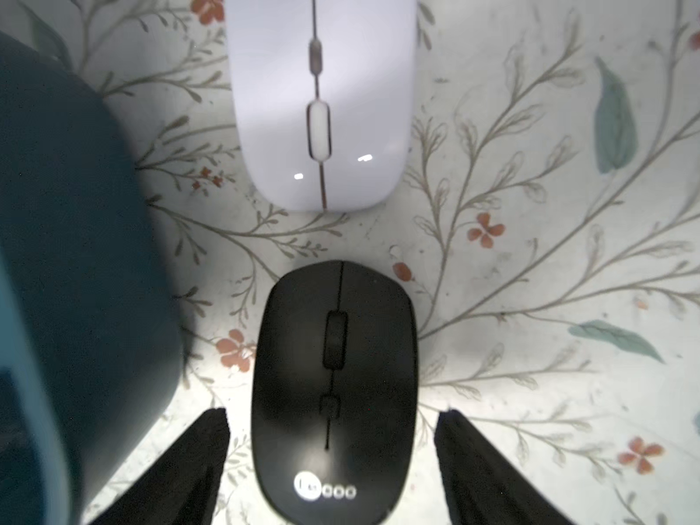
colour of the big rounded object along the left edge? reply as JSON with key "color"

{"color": "dark teal"}

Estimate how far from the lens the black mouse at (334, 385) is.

Roughly 9.9cm from the viewpoint.

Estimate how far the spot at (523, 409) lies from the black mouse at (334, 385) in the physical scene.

Estimated: 8.0cm.

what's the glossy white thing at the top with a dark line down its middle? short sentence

It's a computer mouse.

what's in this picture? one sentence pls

Two computer mice, one white and one black, lie on a surface with a floral pattern, with a dark teal object at the left and dark gripper fingers at the bottom edge.

